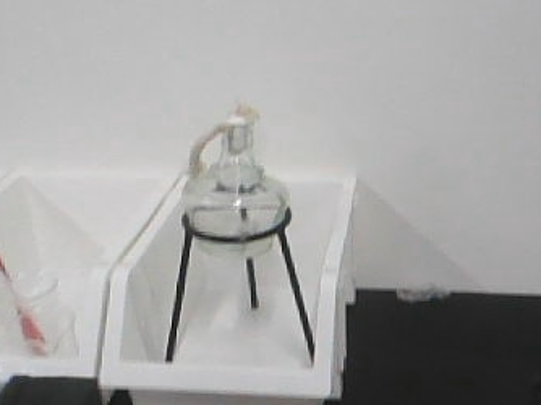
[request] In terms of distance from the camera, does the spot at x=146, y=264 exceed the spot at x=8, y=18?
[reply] No.
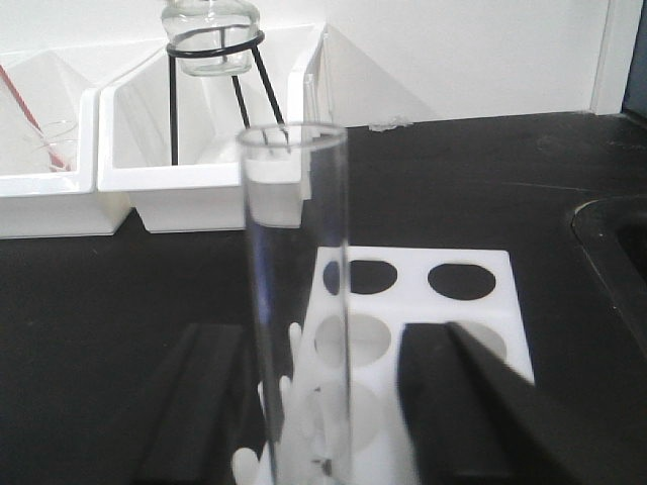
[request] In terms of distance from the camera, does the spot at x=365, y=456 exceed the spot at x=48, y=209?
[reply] No.
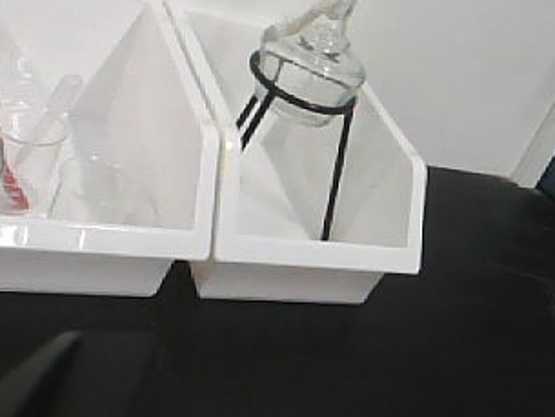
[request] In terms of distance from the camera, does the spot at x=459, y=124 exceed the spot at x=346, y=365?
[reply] Yes.
